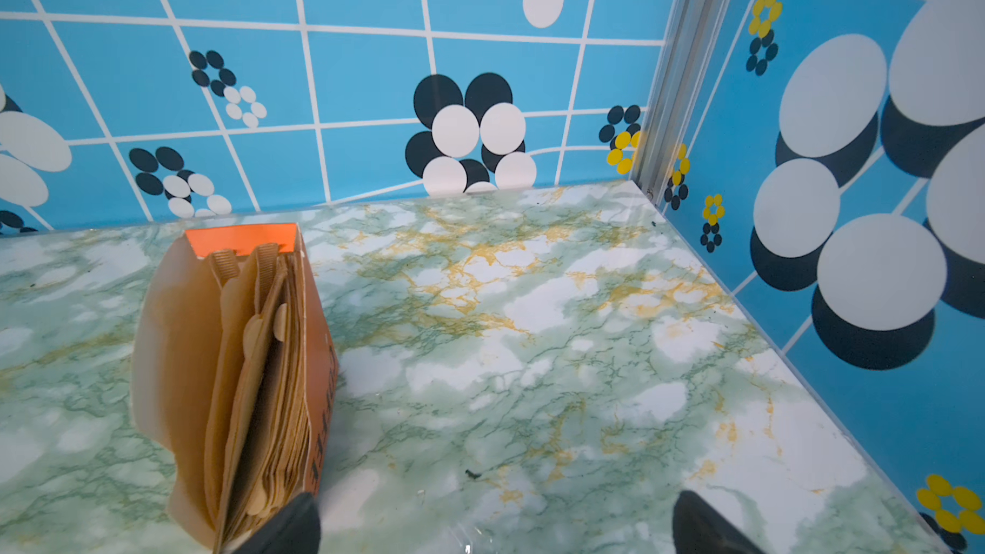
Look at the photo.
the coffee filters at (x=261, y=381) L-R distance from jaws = left: 11.5 centimetres
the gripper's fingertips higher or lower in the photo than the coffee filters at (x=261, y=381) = lower
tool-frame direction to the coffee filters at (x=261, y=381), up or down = down
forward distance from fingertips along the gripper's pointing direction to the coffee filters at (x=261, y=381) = 8.4 centimetres
